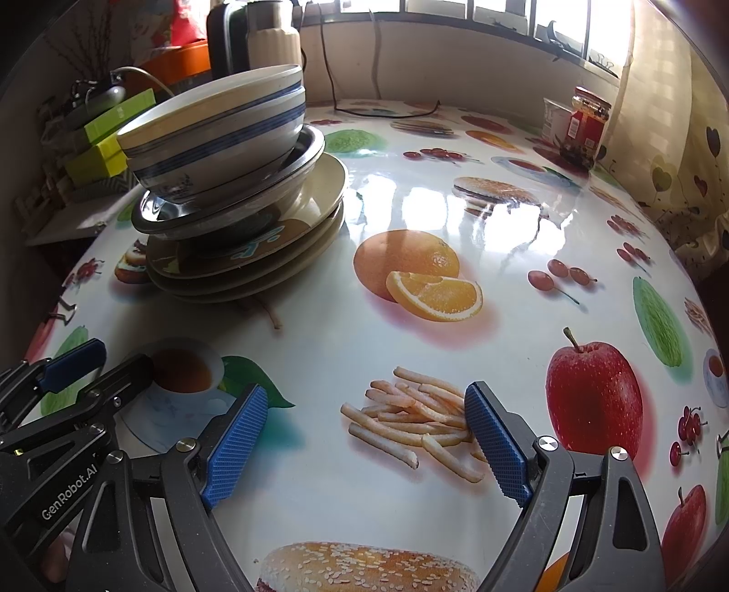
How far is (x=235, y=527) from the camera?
0.08 meters

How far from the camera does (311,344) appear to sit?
13.6 centimetres

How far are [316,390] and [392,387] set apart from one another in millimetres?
34

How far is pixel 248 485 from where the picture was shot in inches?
3.71

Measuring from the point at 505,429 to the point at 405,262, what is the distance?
115 millimetres

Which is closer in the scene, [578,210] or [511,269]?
[511,269]

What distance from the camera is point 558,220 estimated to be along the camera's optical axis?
0.670 ft

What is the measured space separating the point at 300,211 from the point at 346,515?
0.507 feet

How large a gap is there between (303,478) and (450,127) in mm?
463

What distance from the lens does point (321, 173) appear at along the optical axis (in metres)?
0.18

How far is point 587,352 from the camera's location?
12.6cm

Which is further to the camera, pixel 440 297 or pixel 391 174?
pixel 391 174

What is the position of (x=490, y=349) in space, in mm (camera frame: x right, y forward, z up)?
(64, 131, -21)

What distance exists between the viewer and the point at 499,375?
123 mm

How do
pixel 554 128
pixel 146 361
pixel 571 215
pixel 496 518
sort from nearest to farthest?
pixel 496 518
pixel 146 361
pixel 571 215
pixel 554 128

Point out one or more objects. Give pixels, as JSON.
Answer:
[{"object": "red-labelled jar", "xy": [587, 123]}]

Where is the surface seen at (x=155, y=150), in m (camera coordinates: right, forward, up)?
(-0.090, 0.081, 0.069)

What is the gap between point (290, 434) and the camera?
0.358 feet
